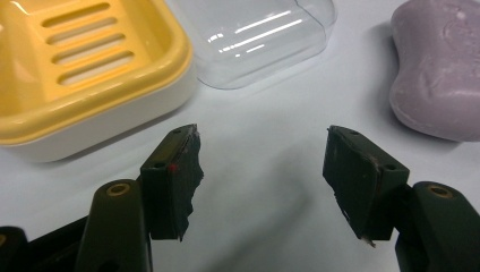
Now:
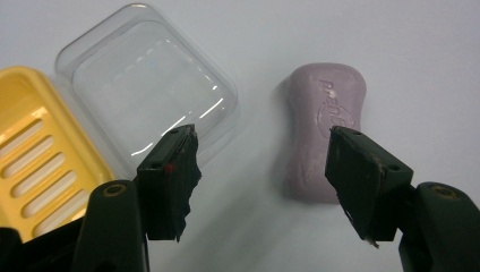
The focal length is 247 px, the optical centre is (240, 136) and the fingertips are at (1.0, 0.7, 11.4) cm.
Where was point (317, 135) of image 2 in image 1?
[444, 48]
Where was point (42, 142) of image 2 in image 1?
[104, 21]
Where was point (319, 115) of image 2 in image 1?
[446, 30]
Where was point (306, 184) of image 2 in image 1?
[431, 94]
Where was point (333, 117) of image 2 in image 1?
[464, 35]
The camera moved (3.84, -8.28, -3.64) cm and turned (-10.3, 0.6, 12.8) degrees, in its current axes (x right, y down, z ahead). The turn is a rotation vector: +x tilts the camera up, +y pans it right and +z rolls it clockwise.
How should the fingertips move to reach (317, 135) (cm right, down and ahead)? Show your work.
Same point in image 1: (444, 48)
Lens distortion: small
With the camera's turn undone = (444, 48) rotated by (10.3, -0.6, -12.8) degrees = (429, -54)
Disparity in y = -54 - 135 = -189 px
Pixels from centre = -54 - 136 = -190 px
Depth = (focal length × move down - pixels from centre × move ahead) / disparity = (247 × (-8.28) - (-190) × (-3.64)) / (-189) = (-2045.16 - 691.6) / (-189) = -2736.76 / (-189) = 14.5 cm
Right of the camera = (x - centre x) × depth / focal length = (317 - 240) × 14.5 / 247 = 4.5 cm
Down from the camera = (y - centre y) × depth / focal length = (135 - 136) × 14.5 / 247 = -0.1 cm
Offset = (right, down, depth) - fingertips = (4.5, -0.1, 14.5) - (1.0, 0.7, 11.4) = (3.5, -0.8, 3.1) cm
Is that point where the fingertips would close? no
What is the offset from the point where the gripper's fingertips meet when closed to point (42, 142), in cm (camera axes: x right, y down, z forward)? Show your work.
Same point in image 1: (104, 21)
Lens distortion: small
With the camera's turn undone = (104, 21) rotated by (10.3, -0.6, -12.8) degrees = (58, -1)
Disparity in y = -1 - 142 = -143 px
Pixels from centre = -1 - 136 = -137 px
Depth = (focal length × move down - pixels from centre × move ahead) / disparity = (247 × (-8.28) - (-137) × (-3.64)) / (-143) = (-2045.16 - 498.68) / (-143) = -2543.84 / (-143) = 17.8 cm
Right of the camera = (x - centre x) × depth / focal length = (42 - 240) × 17.8 / 247 = -14.3 cm
Down from the camera = (y - centre y) × depth / focal length = (142 - 136) × 17.8 / 247 = 0.4 cm
Offset = (right, down, depth) - fingertips = (-14.3, 0.4, 17.8) - (1.0, 0.7, 11.4) = (-15.3, -0.3, 6.4) cm
Is that point where the fingertips would close? no
